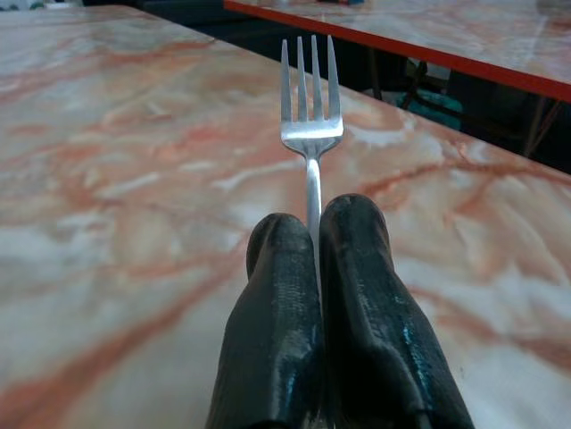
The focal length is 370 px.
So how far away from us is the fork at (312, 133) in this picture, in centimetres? 13.9 cm
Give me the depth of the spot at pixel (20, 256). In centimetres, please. 17.8 cm
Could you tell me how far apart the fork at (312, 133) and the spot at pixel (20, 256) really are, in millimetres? 157 mm
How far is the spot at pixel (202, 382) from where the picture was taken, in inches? 5.1 in
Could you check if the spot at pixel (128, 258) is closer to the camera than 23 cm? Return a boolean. True
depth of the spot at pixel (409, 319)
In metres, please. 0.061 m
